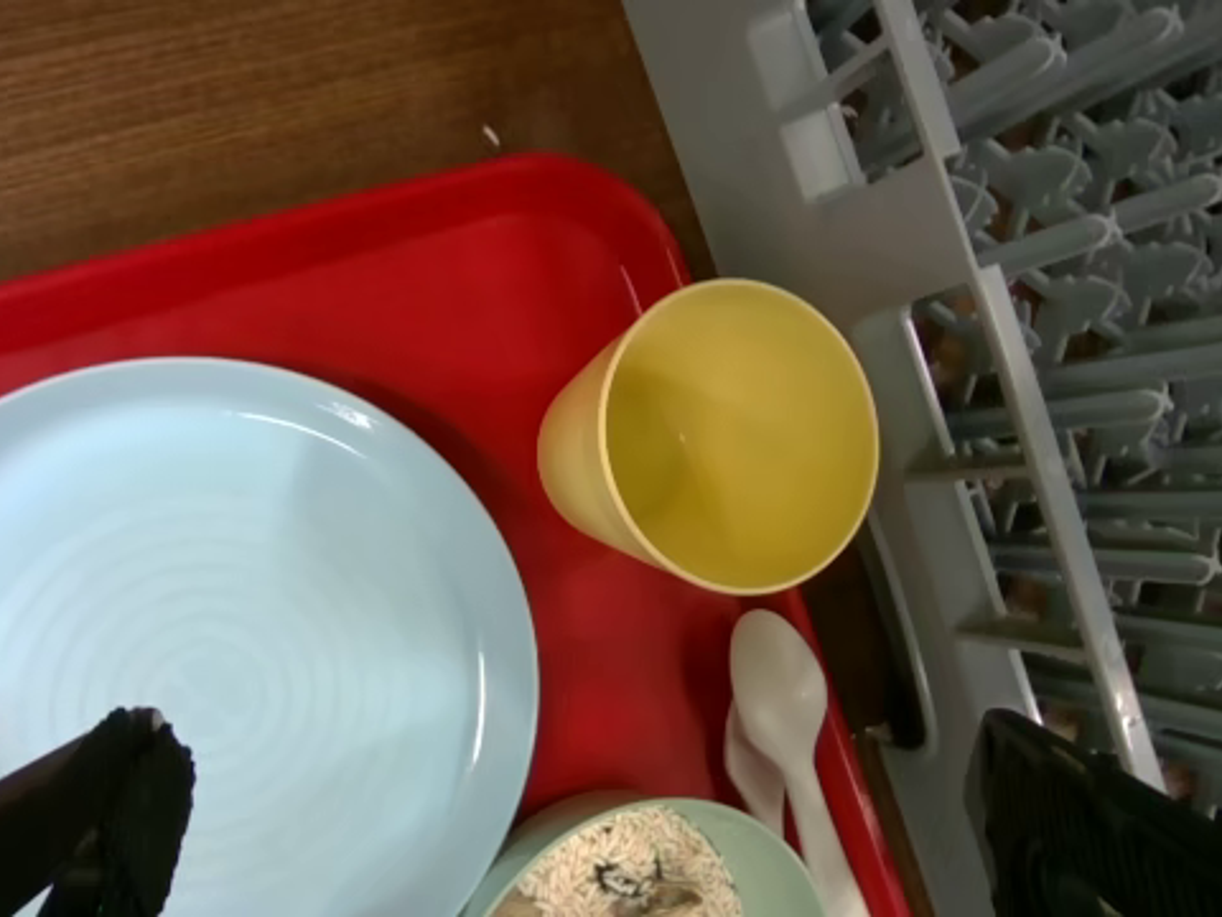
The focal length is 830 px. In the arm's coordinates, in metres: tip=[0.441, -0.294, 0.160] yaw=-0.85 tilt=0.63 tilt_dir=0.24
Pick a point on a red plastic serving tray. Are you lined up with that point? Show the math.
Red plastic serving tray: pixel (434, 291)
Going straight down, the gripper lands at: (402, 618)
Error right in the picture ≈ 0.007 m
Error up in the picture ≈ 0.102 m
Picture right, in the arm's axes = (cos(yaw), sin(yaw)) = (cos(-0.85), sin(-0.85)) = (0.660, -0.751)
Picture up, in the arm's axes = (-sin(yaw), cos(yaw)) = (0.751, 0.660)
Move = error right × picture right + error up × picture up = 0.007 × (0.660, -0.751) + 0.102 × (0.751, 0.660) = (0.081, 0.062) m
New position = tip + move = (0.441, -0.294) + (0.081, 0.062) = (0.522, -0.232) m
Distance to move = √(0.081² + 0.062²) = 0.102 m
Lined up (within 0.02 m)? 0.102 ≥ 0.02, so no
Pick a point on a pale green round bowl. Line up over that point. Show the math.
Pale green round bowl: pixel (762, 862)
Going straight down, the gripper lands at: (402, 618)
Error right in the picture ≈ 0.110 m
Error up in the picture ≈ -0.076 m
Picture right, in the arm's axes = (cos(yaw), sin(yaw)) = (cos(-0.85), sin(-0.85)) = (0.660, -0.751)
Picture up, in the arm's axes = (-sin(yaw), cos(yaw)) = (0.751, 0.660)
Move = error right × picture right + error up × picture up = 0.110 × (0.660, -0.751) + (-0.076) × (0.751, 0.660) = (0.016, -0.133) m
New position = tip + move = (0.441, -0.294) + (0.016, -0.133) = (0.457, -0.427) m
Distance to move = √(0.016² + (-0.133)²) = 0.134 m
Lined up before moving (within 0.02 m)? 0.134 ≥ 0.02, so no
